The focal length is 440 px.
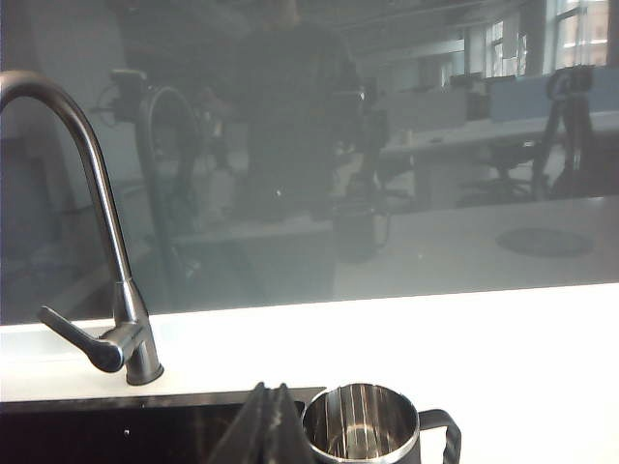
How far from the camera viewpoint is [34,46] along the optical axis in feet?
1.82

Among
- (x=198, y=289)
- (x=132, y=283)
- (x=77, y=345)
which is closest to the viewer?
(x=77, y=345)

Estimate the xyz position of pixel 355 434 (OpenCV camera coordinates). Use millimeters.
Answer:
(31, 158, 342)

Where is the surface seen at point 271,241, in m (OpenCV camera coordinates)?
(-0.062, 0.015, 0.621)

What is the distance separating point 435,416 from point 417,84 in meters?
0.39

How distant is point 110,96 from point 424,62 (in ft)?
1.31

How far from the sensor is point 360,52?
54.3cm

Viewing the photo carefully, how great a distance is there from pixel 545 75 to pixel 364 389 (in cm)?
44.2

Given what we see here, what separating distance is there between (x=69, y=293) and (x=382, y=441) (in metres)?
0.52

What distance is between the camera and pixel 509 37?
53.1 cm

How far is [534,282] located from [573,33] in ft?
1.05

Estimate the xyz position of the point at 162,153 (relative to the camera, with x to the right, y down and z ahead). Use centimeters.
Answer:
(-20.5, -10.4, 59.1)

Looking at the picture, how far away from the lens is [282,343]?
638 millimetres

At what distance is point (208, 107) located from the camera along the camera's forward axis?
57.1cm

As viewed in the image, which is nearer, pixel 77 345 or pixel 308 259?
pixel 77 345

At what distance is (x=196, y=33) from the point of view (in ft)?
1.79

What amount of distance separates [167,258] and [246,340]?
165 millimetres

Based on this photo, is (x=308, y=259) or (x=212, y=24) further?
(x=308, y=259)

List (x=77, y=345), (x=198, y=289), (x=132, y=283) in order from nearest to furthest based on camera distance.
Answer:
1. (x=77, y=345)
2. (x=132, y=283)
3. (x=198, y=289)

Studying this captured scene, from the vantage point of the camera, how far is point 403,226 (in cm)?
60.5

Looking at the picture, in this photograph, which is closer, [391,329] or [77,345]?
[77,345]

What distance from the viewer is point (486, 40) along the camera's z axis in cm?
53.3

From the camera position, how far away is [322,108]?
0.56 meters
